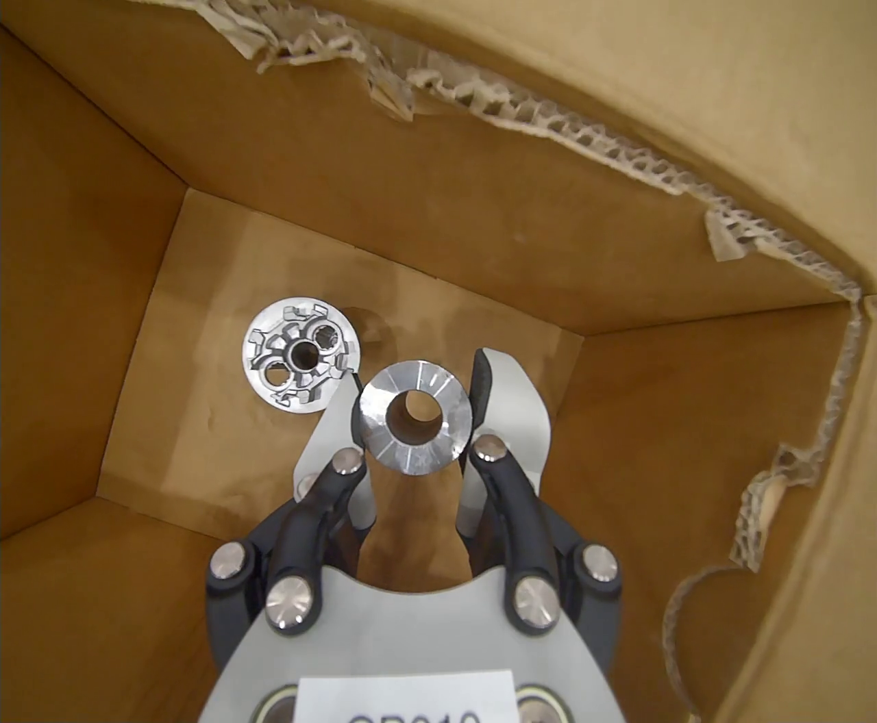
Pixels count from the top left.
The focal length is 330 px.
[request] I'm curious how wide the metal cylinder at (412, 445) is. Roughly is fine.
[reply] 3 centimeters
[request] What's the distance from my viewpoint to the round toothed metal hub at (299, 345)? Roughly is fine.
[reply] 17 centimeters
